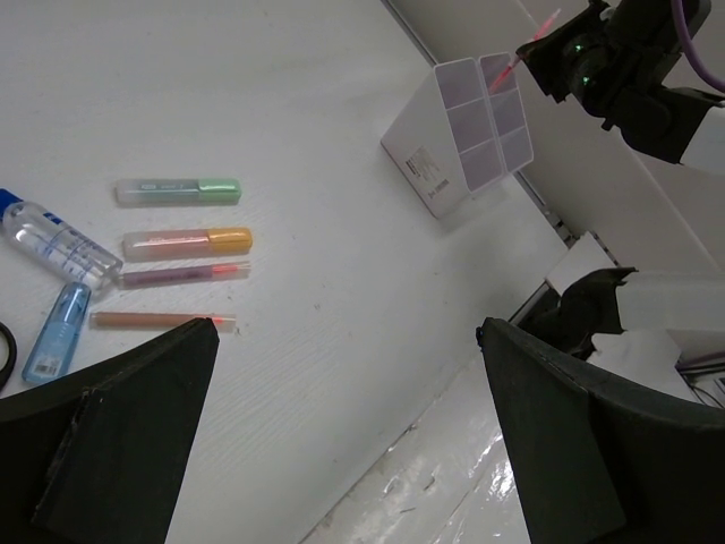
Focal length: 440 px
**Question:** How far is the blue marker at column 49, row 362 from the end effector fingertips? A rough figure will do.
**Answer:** Roughly 0.29 meters

